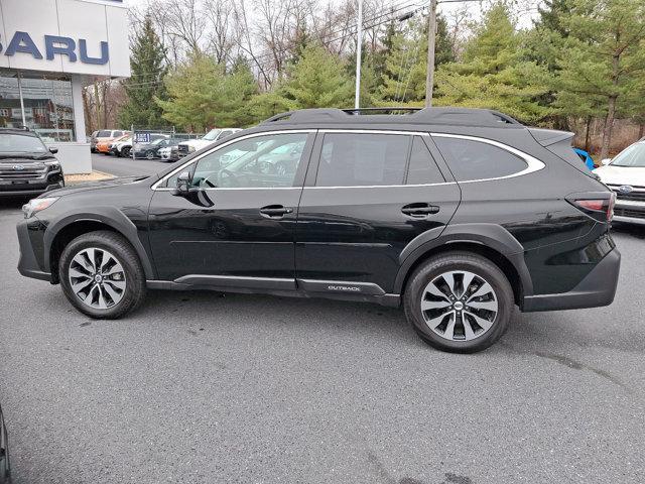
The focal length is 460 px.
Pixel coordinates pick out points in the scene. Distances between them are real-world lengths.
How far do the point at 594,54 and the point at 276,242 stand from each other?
66.8 ft

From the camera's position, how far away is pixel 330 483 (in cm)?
223

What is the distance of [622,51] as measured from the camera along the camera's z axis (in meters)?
18.3

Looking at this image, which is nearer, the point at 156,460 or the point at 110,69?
the point at 156,460

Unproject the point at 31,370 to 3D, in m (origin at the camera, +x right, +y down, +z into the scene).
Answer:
(-2.03, 0.90, 3.22)

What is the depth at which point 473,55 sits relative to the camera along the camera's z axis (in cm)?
2362

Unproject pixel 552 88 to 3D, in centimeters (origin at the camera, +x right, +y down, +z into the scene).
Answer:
(1016, -678, 2038)

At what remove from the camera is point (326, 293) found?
371 cm

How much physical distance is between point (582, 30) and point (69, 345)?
70.2 feet

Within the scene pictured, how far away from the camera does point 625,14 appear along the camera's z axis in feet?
55.3

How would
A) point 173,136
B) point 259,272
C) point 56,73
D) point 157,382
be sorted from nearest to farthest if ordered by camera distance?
point 157,382 < point 259,272 < point 56,73 < point 173,136

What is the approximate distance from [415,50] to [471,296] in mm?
26989

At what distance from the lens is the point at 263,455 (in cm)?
242

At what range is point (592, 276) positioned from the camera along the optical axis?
3328 mm

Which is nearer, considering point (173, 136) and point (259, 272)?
point (259, 272)

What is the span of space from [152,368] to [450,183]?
2.54 meters

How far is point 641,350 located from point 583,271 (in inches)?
37.7

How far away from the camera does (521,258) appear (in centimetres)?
334

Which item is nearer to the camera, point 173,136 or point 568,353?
point 568,353

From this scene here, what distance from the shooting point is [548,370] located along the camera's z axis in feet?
10.9

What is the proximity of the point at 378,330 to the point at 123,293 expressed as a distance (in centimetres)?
223

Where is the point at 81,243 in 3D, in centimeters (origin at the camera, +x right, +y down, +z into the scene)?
(-208, 1, 399)

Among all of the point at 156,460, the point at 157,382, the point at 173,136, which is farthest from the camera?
the point at 173,136
